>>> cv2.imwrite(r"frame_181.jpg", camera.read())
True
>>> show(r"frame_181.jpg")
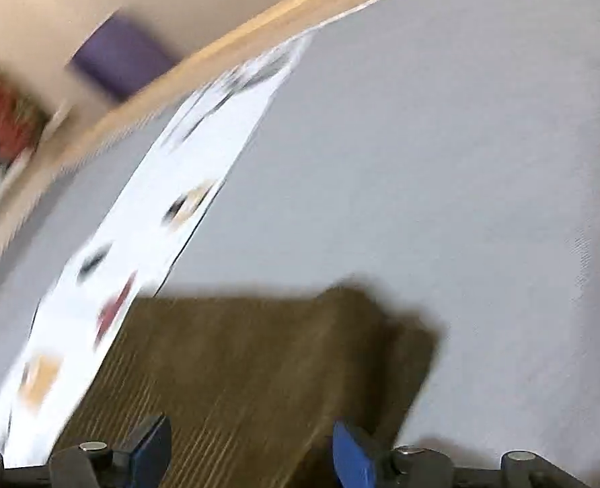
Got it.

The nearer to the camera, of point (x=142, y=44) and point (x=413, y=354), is point (x=413, y=354).
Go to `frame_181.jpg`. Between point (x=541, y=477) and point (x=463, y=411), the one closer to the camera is point (x=541, y=477).
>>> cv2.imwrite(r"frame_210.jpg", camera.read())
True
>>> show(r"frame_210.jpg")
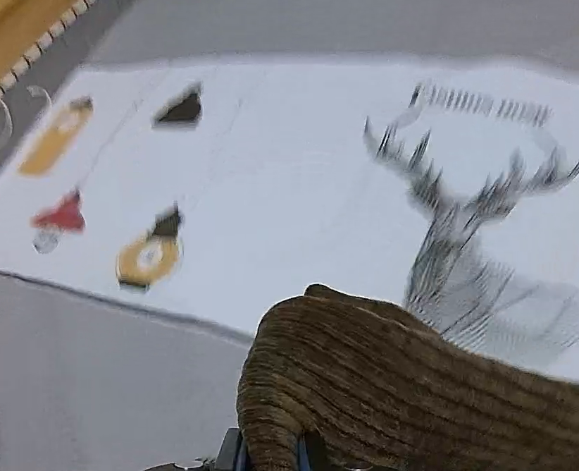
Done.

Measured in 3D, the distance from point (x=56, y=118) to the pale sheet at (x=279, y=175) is 35.3 cm.
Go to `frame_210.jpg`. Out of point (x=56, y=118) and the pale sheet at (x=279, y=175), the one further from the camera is point (x=56, y=118).
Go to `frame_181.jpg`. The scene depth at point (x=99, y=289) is 54.0 cm.
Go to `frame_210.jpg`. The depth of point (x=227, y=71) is 57.2 cm.
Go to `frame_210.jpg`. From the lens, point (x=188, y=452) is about 31.6 cm away.
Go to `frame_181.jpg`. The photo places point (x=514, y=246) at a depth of 22.3 cm.
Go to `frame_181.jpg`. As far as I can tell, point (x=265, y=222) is 38.8 cm from the camera.
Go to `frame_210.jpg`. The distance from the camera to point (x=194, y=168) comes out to 48.2 cm.
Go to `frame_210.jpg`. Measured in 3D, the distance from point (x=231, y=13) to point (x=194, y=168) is 30.0 cm.
